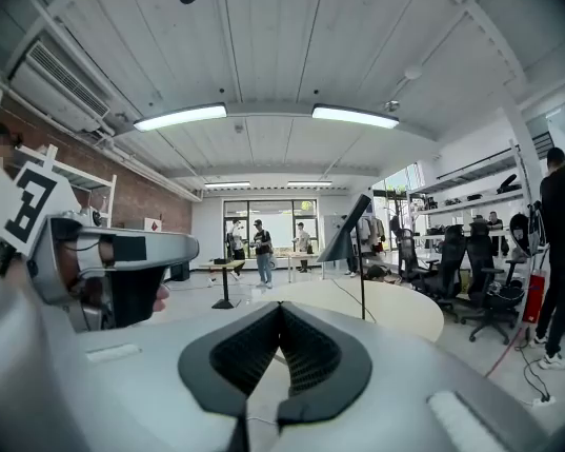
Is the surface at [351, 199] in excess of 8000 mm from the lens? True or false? false
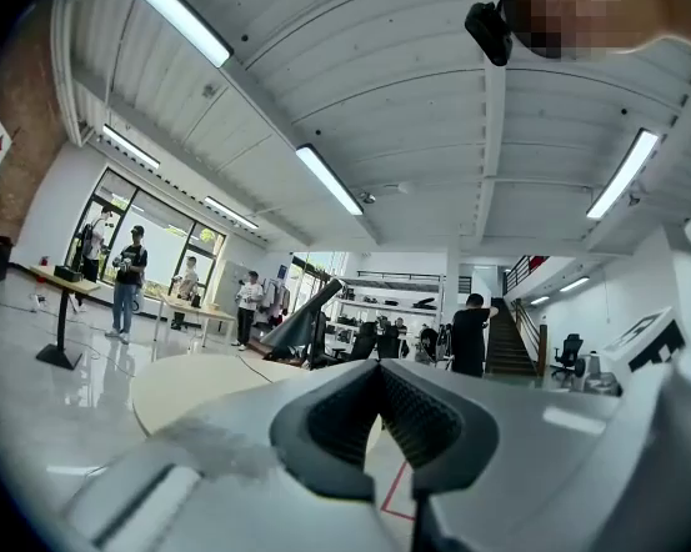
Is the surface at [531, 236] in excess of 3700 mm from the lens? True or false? false
